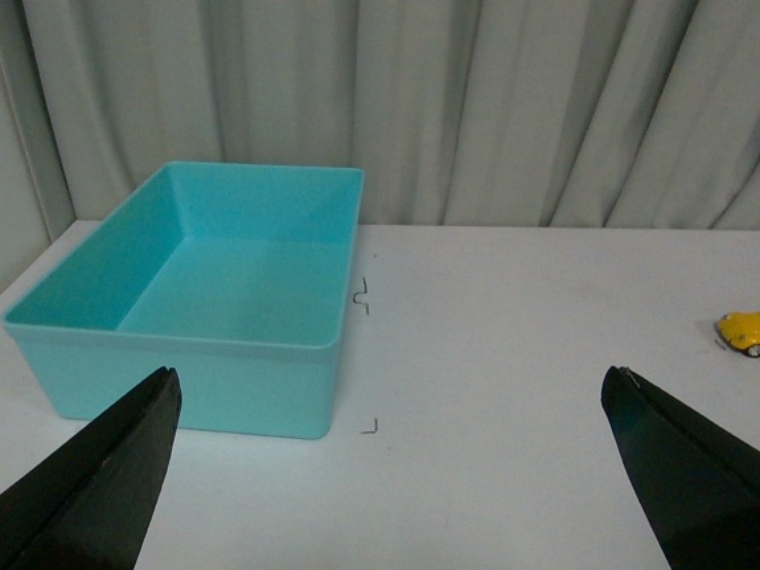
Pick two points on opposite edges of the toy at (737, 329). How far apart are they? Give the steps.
Physical size ≈ 3.8 cm
Edge pixels: (737, 312), (737, 351)
Size in the image = 351 - 312 = 39 px
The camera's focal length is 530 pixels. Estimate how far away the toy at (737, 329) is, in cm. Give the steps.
Distance = focal length × physical size / size in the image = 530 × 3.8 / 39 = 51.6 cm
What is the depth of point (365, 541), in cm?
33.5
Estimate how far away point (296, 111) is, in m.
0.592
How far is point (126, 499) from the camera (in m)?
0.080
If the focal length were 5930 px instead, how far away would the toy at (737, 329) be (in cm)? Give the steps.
Distance = focal length × physical size / size in the image = 5930 × 3.8 / 39 = 577.8 cm
